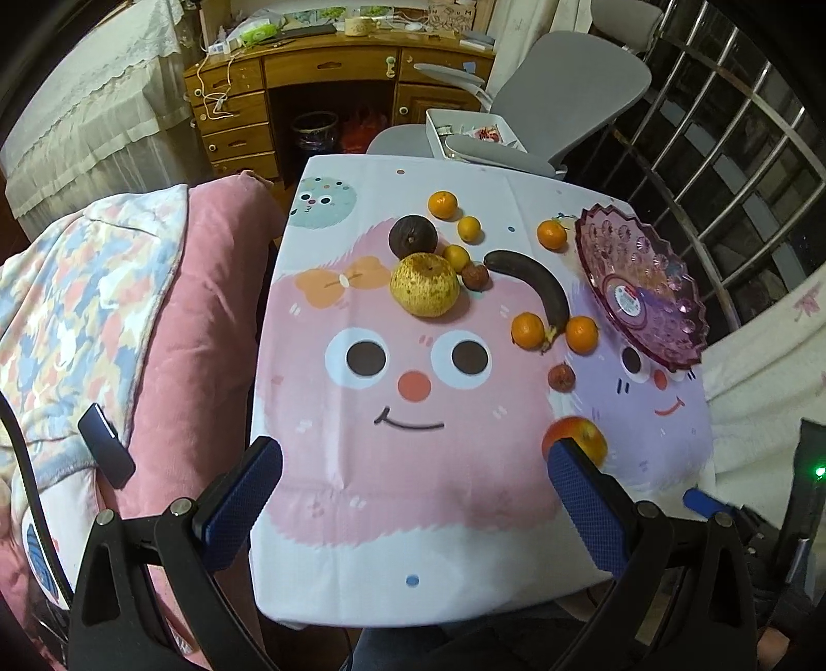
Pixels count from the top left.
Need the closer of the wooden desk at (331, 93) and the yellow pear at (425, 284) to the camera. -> the yellow pear
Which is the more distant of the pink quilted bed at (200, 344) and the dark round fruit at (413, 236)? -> the pink quilted bed
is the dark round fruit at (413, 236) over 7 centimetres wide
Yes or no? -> no
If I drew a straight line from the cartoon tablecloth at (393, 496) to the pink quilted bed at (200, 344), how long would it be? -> 42.2 centimetres
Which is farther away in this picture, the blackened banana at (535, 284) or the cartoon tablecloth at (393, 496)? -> the blackened banana
